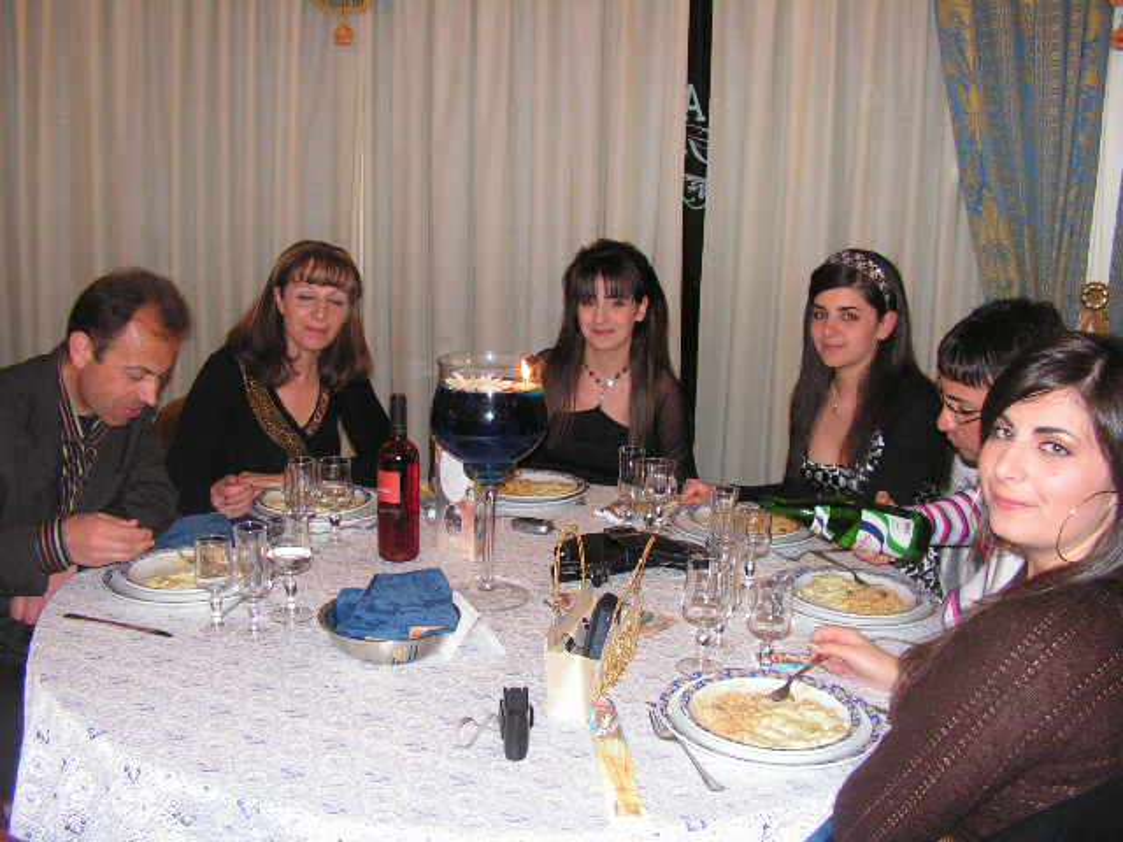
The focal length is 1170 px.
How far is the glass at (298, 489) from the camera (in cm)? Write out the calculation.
Opposite edges: (300, 456), (298, 519)
True size ≈ 11.9 cm
Size in the image = √((300 − 298)² + (519 − 456)²) = 63 px
Distance from the camera = focal length × true size ÷ size in the image = 1170 × 11.9 ÷ 63 = 221.0 cm
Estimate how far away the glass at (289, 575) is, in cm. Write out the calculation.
Opposite edges: (291, 514), (291, 626)
True size ≈ 17.1 cm
Size in the image = 626 − 514 = 112 px
Distance from the camera = focal length × true size ÷ size in the image = 1170 × 17.1 ÷ 112 = 178.6 cm
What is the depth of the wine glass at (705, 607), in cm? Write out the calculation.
Opposite edges: (707, 556), (700, 672)
True size ≈ 16.3 cm
Size in the image = √((707 − 700)² + (672 − 556)²) = 116 px
Distance from the camera = focal length × true size ÷ size in the image = 1170 × 16.3 ÷ 116 = 164.4 cm
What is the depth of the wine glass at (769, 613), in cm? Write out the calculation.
Opposite edges: (769, 575), (769, 663)
True size ≈ 12.0 cm
Size in the image = 663 − 575 = 88 px
Distance from the camera = focal length × true size ÷ size in the image = 1170 × 12.0 ÷ 88 = 159.5 cm
